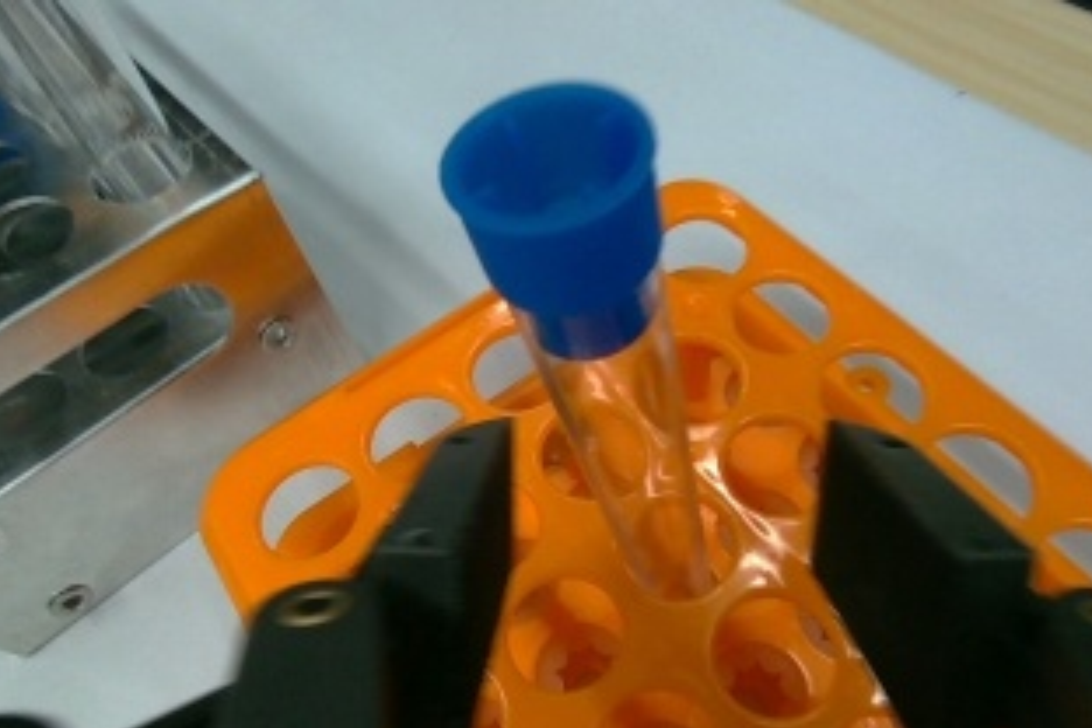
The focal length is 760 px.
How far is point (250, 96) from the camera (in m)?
0.274
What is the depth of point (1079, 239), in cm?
20.8
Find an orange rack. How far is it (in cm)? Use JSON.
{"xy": [687, 719], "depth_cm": 11.0}
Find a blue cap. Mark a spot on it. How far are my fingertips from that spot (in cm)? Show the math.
Where the fingertips would meet: pixel (651, 464), depth ≈ 11.2 cm
Blue cap: pixel (547, 162), depth ≈ 5.8 cm
Forward = object depth - fingertip depth = 5.8 - 11.2 = -5.4 cm
Right of the fingertips ≈ -1.2 cm
Down from the fingertips ≈ -2.6 cm
Straight-line distance = sqrt(forward^2 + right^2 + down^2) = sqrt((-5.4)^2 + (-1.2)^2 + (-2.6)^2) = 6.1 cm
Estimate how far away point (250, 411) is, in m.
0.175
